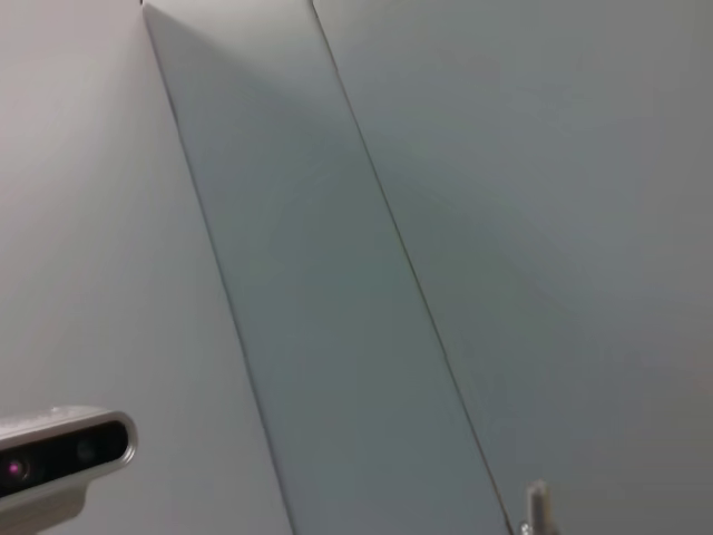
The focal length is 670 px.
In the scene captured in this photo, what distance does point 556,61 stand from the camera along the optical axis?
520 mm

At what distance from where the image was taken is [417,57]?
25.03 inches

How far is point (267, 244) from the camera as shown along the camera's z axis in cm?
88.3

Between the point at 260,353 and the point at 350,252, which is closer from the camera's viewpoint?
the point at 350,252

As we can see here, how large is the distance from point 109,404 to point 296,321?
9.97 inches

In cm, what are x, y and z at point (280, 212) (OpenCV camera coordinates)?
(-10.6, -7.2, 85.2)

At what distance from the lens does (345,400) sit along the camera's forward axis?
2.554ft

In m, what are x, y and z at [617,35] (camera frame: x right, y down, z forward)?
(0.179, -0.165, 0.480)

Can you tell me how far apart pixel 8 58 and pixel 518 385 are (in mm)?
831

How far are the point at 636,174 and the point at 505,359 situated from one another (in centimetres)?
19.1

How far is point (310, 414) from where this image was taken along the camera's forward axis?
842 mm

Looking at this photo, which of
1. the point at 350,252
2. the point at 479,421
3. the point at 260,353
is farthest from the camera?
the point at 260,353

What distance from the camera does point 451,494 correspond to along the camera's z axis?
0.65 m

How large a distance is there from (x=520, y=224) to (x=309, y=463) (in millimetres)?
456

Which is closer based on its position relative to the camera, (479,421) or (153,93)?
(479,421)

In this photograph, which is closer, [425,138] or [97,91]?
[425,138]

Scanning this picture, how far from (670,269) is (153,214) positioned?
73.1 centimetres

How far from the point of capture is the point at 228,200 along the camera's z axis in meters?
0.96

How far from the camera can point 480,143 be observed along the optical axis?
23.02 inches

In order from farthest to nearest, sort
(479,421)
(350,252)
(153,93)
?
(153,93) > (350,252) > (479,421)

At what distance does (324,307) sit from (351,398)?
110 millimetres

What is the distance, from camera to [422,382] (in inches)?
26.34

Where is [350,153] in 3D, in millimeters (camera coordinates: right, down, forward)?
(-15, -125, 728)
